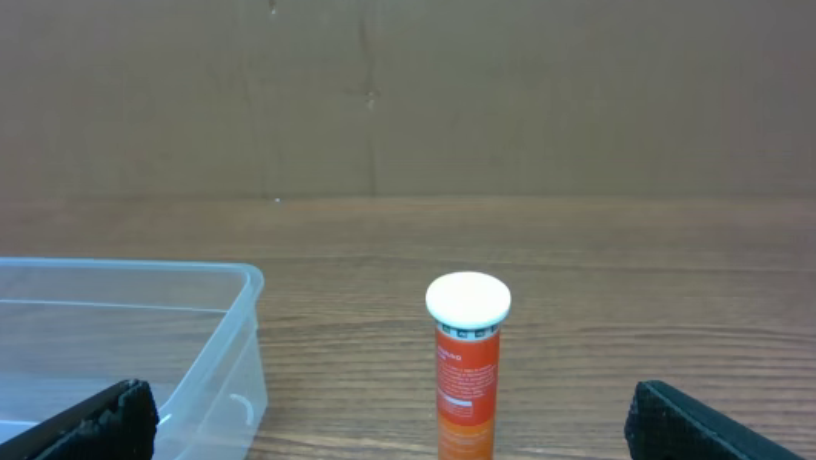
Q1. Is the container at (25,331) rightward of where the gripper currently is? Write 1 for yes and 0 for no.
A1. 0

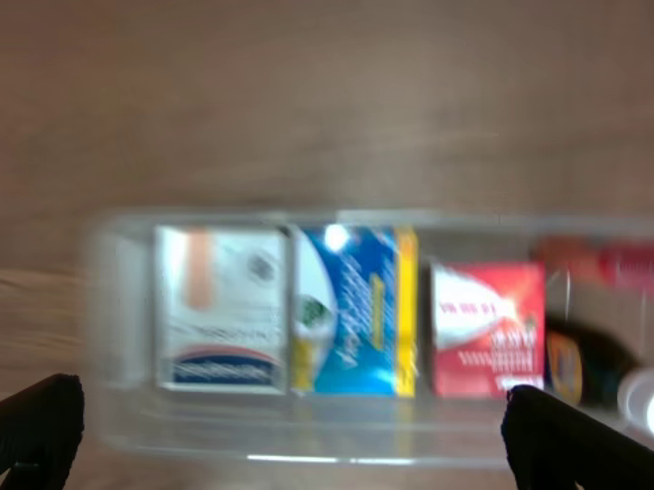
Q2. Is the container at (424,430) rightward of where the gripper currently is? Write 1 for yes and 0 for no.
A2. 1

